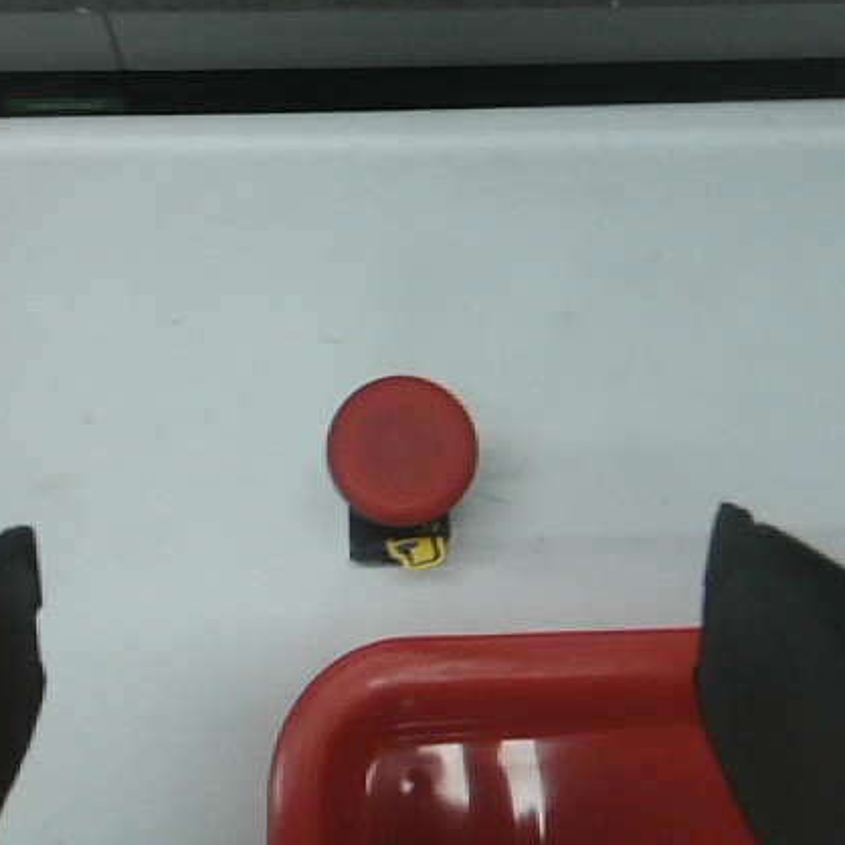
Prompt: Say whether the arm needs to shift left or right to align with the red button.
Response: right

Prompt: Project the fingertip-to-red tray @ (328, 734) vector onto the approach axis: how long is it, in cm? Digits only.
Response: 10.8

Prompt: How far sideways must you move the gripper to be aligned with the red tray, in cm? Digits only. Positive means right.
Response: -0.8

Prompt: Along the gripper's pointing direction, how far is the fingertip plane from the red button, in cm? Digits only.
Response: 11.6

